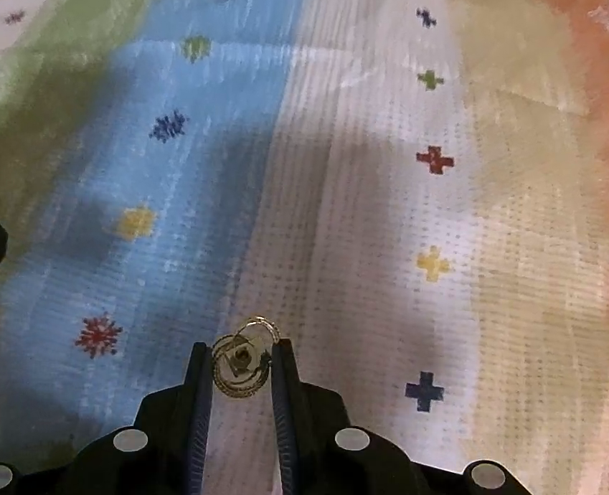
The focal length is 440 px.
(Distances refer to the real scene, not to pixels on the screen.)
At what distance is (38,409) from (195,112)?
171mm

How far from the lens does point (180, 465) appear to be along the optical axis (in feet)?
0.238

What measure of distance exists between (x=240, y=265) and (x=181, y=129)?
0.085 m

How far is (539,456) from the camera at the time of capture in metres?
0.157

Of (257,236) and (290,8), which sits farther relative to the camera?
(290,8)

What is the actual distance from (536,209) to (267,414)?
165 millimetres

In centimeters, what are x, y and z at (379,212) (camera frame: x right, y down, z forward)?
(3.5, -1.6, 20.2)

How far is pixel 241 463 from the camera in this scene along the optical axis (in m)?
0.159

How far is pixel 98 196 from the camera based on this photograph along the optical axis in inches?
8.12

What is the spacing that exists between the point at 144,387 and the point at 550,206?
0.708 feet

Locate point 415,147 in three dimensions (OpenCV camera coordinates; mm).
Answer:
(58, -51, 219)

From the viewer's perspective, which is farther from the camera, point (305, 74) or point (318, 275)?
point (305, 74)

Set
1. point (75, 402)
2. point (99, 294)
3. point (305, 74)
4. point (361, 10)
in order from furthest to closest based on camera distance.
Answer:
1. point (361, 10)
2. point (305, 74)
3. point (99, 294)
4. point (75, 402)

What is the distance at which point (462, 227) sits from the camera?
7.88 inches

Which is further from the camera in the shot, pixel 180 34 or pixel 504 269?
pixel 180 34

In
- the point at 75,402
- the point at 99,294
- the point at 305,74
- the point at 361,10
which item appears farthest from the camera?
the point at 361,10

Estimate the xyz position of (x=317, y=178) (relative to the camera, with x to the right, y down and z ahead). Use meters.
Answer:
(0.006, -0.033, 0.209)

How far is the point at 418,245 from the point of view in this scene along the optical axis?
7.70 inches

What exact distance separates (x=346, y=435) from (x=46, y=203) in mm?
198

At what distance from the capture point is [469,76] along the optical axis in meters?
0.240

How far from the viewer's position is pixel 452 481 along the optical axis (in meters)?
0.071

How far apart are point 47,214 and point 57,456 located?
122mm

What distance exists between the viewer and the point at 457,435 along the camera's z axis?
0.531ft
